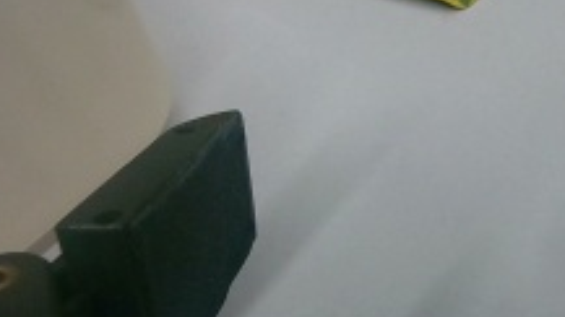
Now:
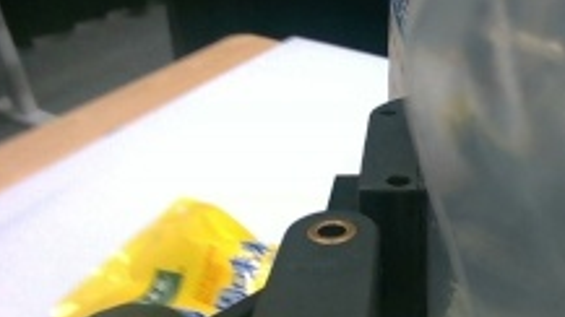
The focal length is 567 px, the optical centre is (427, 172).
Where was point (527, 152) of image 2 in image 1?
moved
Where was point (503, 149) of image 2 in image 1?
moved
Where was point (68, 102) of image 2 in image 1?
out of view
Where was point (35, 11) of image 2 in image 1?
out of view
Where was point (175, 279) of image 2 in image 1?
out of view
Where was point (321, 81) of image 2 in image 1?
out of view
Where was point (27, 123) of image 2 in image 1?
out of view
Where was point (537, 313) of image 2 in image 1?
out of view
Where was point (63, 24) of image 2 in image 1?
out of view
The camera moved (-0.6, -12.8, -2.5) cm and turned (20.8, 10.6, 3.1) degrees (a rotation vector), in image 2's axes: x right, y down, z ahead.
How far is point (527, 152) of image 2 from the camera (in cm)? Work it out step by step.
Same point in image 1: it moved, so can't triangulate
Estimated depth ≈ 6.4 cm
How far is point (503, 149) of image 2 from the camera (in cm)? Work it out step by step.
Same point in image 1: it moved, so can't triangulate
Estimated depth ≈ 6.5 cm
